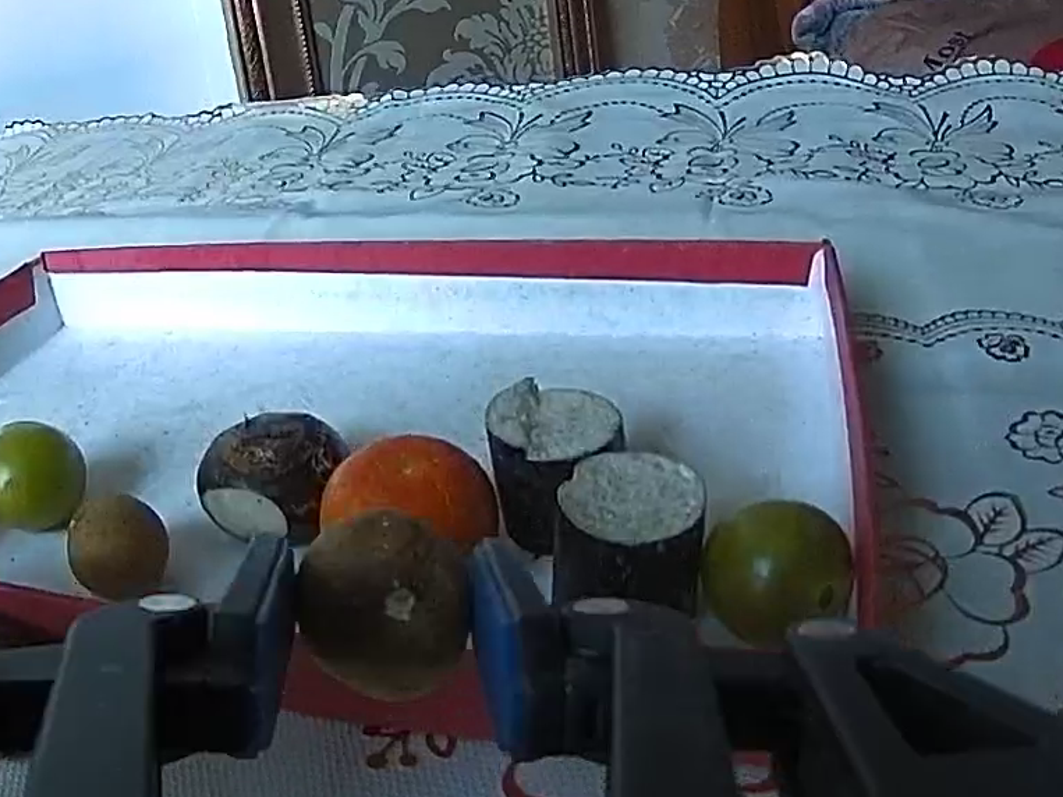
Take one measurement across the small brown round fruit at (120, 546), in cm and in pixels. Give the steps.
Real span ≈ 2.6 cm
Edges: (67, 546), (169, 546)
Apparent span = 169 - 67 = 102 px
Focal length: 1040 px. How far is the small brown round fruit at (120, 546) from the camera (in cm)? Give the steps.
Distance from the camera = focal length * real span / apparent span = 1040 * 2.6 / 102 = 26.5 cm
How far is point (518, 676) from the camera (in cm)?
9.8
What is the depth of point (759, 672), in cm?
8.3
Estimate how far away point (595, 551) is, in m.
0.210
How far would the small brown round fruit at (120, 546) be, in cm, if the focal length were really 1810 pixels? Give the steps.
Distance from the camera = focal length * real span / apparent span = 1810 * 2.6 / 102 = 46.1 cm
